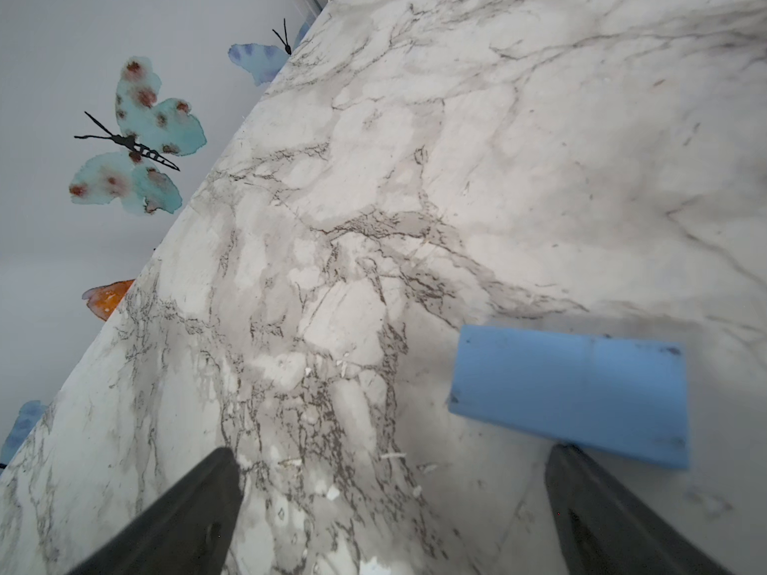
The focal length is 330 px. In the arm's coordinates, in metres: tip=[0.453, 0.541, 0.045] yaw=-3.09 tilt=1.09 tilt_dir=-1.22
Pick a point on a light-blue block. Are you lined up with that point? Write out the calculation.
Light-blue block: at (594, 391)
Going straight down, the gripper lands at: (429, 475)
Offset right in the image ≈ 0.056 m
Offset up in the image ≈ 0.016 m
Image right, in the arm's axes = (cos(yaw), sin(yaw)) = (cos(-3.09), sin(-3.09)) = (-0.999, -0.052)
Image up, in the arm's axes = (-sin(yaw), cos(yaw)) = (0.052, -0.999)
Move = offset right · image right + offset up · image up = 0.056 · (-0.999, -0.052) + 0.016 · (0.052, -0.999) = (-0.055, -0.019) m
New position = tip + move = (0.453, 0.541) + (-0.055, -0.019) = (0.398, 0.522) m
Distance to move = √((-0.055)² + (-0.019)²) = 0.058 m
Lined up (within 0.02 m)? 0.058 ≥ 0.02, so no
